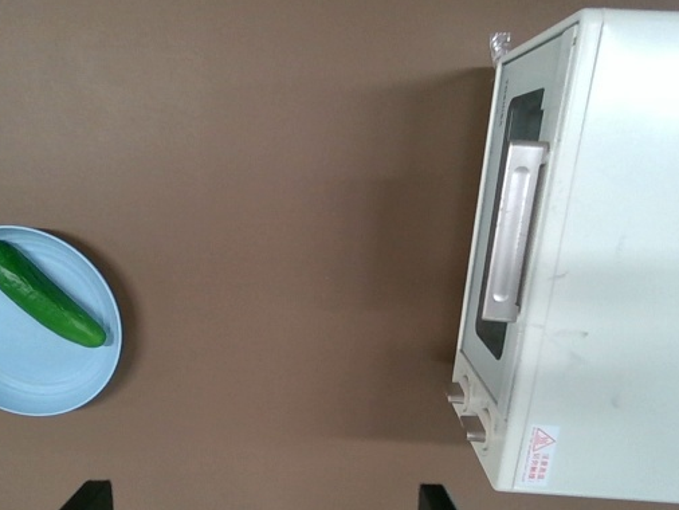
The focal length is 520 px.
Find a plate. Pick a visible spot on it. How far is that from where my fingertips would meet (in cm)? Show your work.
Where the fingertips would meet: pixel (275, 484), depth ~ 15.5 cm
Plate: pixel (16, 365), depth ~ 61.5 cm
Ahead = object depth - fingertip depth = 61.5 - 15.5 = 46.0 cm
Right of the fingertips ~ -33.9 cm
Down from the fingertips ~ 1.7 cm
Total distance = sqrt(ahead**2 + right**2 + down**2) = sqrt(46.0**2 + (-33.9)**2 + 1.7**2) = 57.2 cm
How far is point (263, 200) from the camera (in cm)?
56.0
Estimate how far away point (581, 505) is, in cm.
66.2
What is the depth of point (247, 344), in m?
0.61
